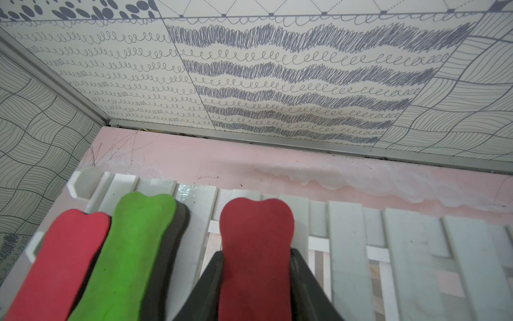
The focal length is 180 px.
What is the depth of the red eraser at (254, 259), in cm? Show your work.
Actual size ≈ 3.1 cm
Edge pixels: (224, 259), (289, 260)
Size in pixels = sqrt((289 - 224)^2 + (260 - 259)^2) = 65 px
Distance from the camera = focal length * actual size / size in pixels = 180 * 3.1 / 65 = 8.6 cm
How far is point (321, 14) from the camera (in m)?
0.231
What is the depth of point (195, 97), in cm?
41.6
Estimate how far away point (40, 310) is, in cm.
8.5
